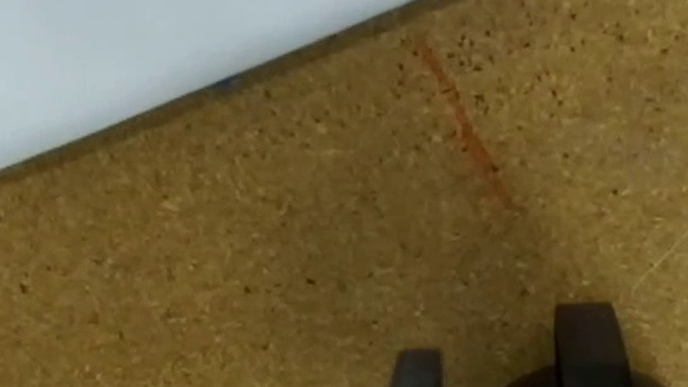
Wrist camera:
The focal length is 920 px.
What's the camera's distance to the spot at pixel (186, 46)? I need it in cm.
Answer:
26.3
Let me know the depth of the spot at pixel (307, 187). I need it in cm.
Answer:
27.6
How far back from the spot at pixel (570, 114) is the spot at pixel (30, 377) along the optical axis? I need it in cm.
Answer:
5.1
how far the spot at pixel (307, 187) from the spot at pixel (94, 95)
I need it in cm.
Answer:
6.1
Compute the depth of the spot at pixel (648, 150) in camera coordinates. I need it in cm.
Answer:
25.5
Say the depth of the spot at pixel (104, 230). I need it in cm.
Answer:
29.0
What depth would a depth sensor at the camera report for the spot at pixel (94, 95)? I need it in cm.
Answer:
27.1
